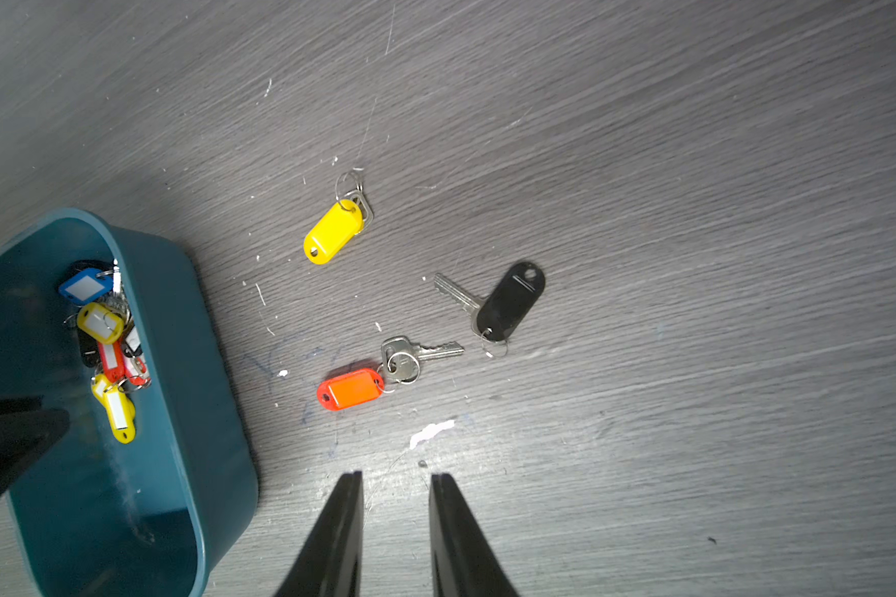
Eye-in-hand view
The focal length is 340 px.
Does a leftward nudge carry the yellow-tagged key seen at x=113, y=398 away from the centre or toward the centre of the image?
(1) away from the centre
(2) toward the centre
1
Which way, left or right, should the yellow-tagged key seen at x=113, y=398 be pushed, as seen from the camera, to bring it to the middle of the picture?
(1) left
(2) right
2
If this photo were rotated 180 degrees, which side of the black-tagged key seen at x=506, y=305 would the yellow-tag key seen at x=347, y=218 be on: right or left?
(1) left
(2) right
2
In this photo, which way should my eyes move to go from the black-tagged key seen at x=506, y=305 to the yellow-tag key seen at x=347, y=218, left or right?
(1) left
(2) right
1
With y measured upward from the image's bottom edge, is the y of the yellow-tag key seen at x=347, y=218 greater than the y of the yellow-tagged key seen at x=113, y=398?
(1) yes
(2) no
1
